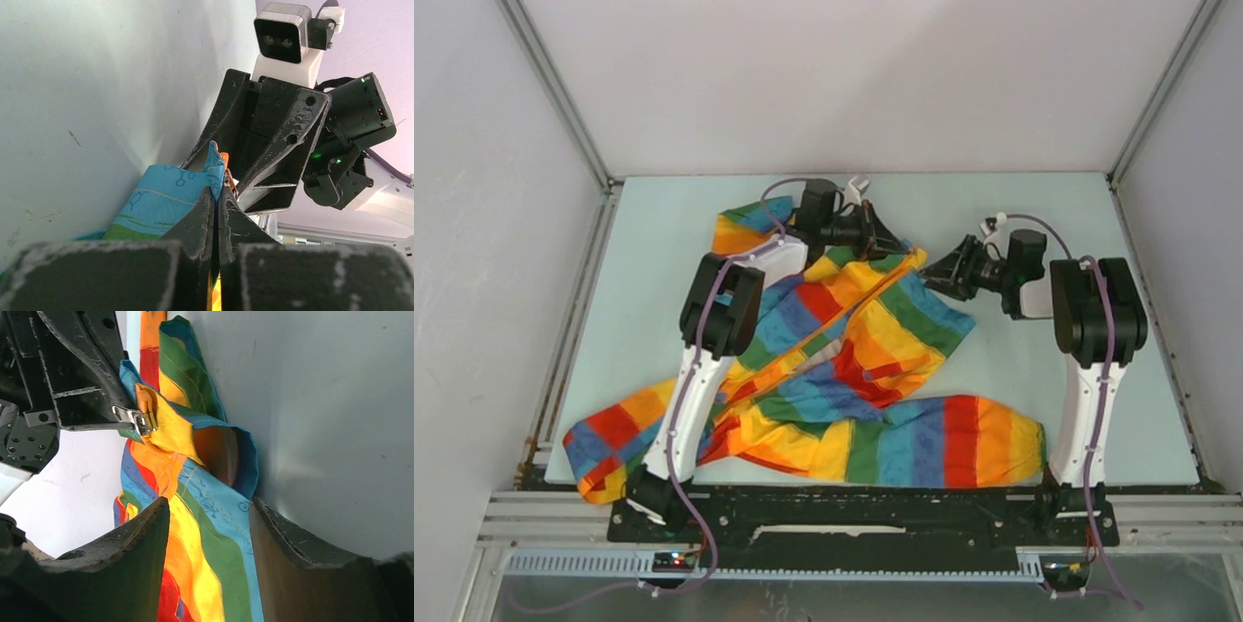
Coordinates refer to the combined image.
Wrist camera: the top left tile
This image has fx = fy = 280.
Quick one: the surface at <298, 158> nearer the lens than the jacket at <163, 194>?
No

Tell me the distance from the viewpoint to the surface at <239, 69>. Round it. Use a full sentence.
The estimated depth of the surface at <239, 69> from the camera is 42 cm.

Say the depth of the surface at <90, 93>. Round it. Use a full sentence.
Along the camera's viewing axis, the surface at <90, 93> is 15 cm out.

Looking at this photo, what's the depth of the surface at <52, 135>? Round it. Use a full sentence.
From the viewpoint of this photo, the surface at <52, 135> is 13 cm away.

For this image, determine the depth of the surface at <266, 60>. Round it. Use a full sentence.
In this image, the depth of the surface at <266, 60> is roughly 25 cm.

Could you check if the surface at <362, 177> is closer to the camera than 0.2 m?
No

